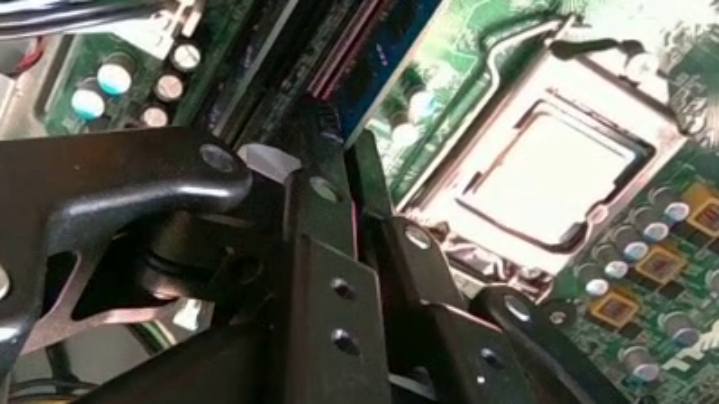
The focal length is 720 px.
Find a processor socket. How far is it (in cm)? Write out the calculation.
Position in the image: (570, 145)
Opposite edges: (478, 244), (627, 83)
Apparent size = √((627 − 478)² + (244 − 83)²) = 219 px
True size ≈ 5.5 cm
Depth = focal length × true size / apparent size = 720 × 5.5 / 219 = 18.1 cm
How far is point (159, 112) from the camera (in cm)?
16.8
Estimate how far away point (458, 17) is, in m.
0.164
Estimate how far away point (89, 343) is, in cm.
23.7
